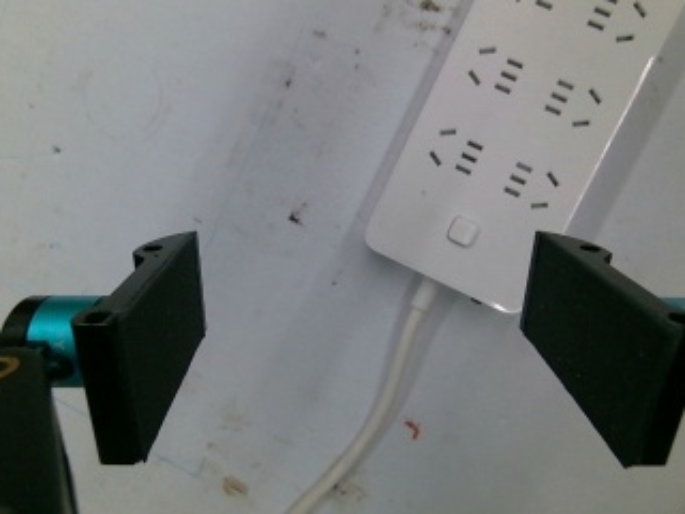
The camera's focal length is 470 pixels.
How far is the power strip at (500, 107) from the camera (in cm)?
22.0
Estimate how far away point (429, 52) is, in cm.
25.1
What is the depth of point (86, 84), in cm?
27.7
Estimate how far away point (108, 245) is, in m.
0.279
